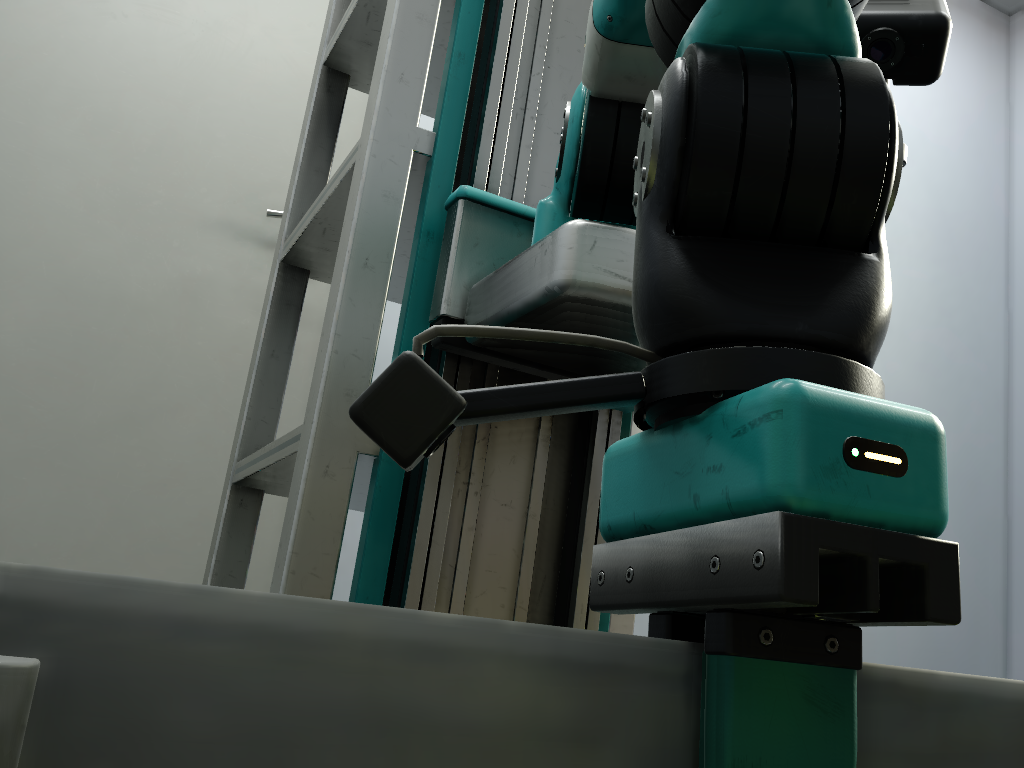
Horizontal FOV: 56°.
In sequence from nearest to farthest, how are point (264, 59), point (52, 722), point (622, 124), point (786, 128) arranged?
point (52, 722) < point (786, 128) < point (622, 124) < point (264, 59)

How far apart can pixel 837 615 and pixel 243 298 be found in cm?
185.1

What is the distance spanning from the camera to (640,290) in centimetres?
28.0

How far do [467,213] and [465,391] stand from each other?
50.7 cm

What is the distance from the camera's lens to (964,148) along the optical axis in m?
3.033

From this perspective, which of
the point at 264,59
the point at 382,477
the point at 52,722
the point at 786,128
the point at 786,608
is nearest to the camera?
the point at 52,722

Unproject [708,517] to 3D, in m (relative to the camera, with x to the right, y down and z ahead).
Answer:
(0.050, 0.034, 0.246)

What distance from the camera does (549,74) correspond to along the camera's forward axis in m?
0.883

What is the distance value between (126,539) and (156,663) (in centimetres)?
173.1

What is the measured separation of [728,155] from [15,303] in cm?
180.4

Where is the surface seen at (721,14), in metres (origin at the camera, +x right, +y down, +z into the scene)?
(0.063, -0.111, 0.290)

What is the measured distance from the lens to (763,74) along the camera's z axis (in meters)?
0.273

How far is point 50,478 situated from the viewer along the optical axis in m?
1.756

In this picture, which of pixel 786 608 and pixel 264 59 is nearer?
pixel 786 608

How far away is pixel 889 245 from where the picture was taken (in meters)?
2.808

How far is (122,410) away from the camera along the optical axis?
6.003ft

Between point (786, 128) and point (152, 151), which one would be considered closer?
point (786, 128)

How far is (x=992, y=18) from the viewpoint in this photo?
321.5cm

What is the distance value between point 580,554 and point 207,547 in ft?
4.155

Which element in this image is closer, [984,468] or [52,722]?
[52,722]

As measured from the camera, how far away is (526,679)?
23.0 centimetres

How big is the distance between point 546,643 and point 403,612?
37mm

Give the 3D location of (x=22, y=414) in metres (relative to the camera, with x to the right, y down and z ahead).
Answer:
(-0.889, 0.055, 1.755)
